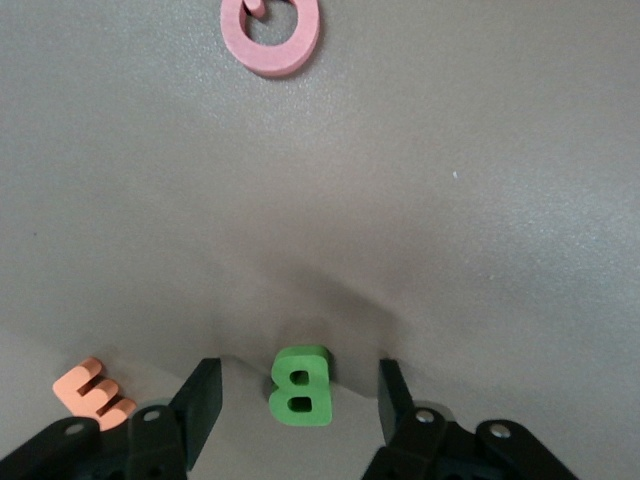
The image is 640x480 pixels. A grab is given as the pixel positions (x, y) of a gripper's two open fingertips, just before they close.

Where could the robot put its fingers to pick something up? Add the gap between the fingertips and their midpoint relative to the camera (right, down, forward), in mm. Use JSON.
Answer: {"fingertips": [[246, 379], [359, 380]], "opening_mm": 46, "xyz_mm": [-8, 55, 157]}

